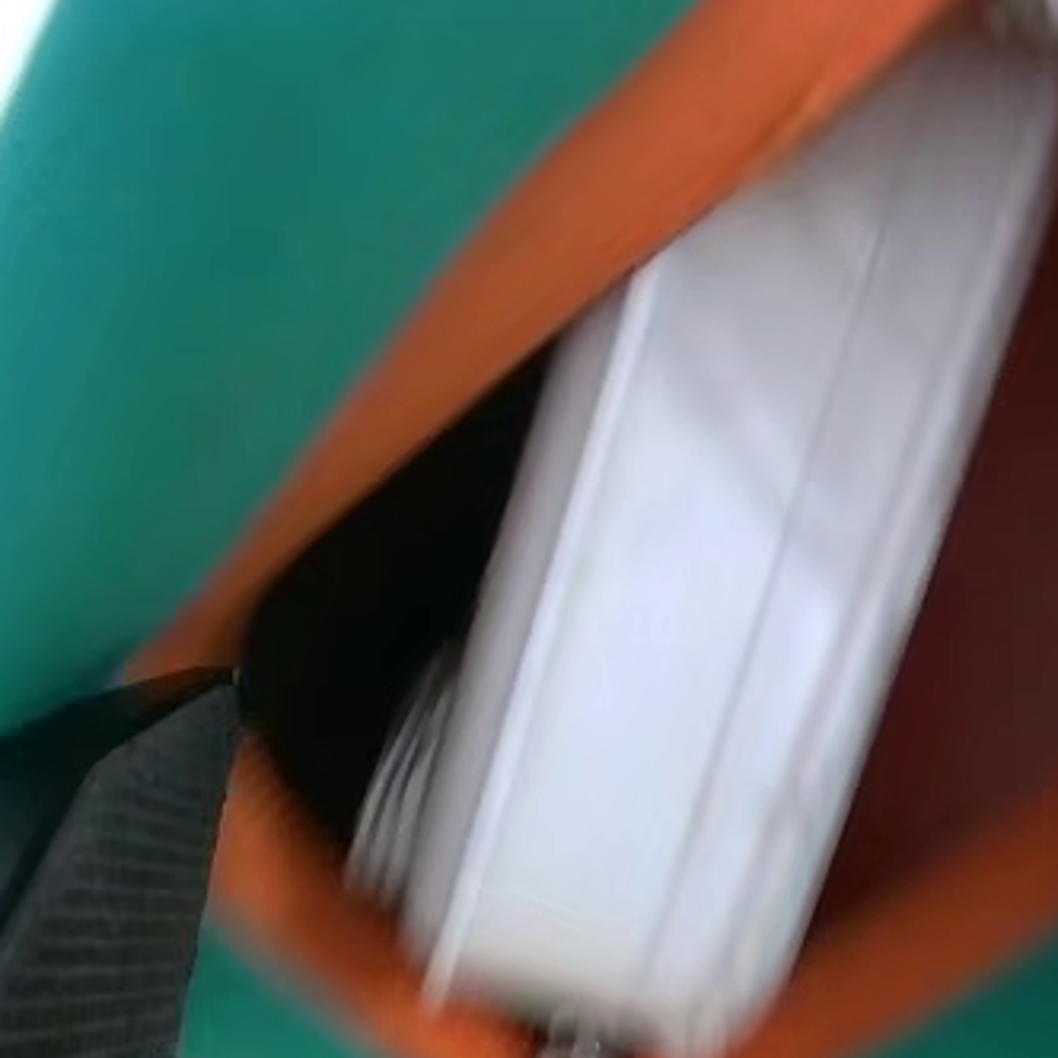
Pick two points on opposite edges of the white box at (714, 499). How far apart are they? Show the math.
Actual span ≈ 6.9 cm
Opposite edges: (532, 1015), (854, 105)
Apparent span = sqrt((854 - 532)^2 + (1015 - 105)^2) = 965 px
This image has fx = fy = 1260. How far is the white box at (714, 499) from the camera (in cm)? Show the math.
Depth = focal length * actual span / apparent span = 1260 * 6.9 / 965 = 9.0 cm
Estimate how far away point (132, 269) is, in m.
0.071
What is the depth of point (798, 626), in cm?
8.5
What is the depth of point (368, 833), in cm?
10.4
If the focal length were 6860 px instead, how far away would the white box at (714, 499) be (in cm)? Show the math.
Depth = focal length * actual span / apparent span = 6860 * 6.9 / 965 = 49.1 cm
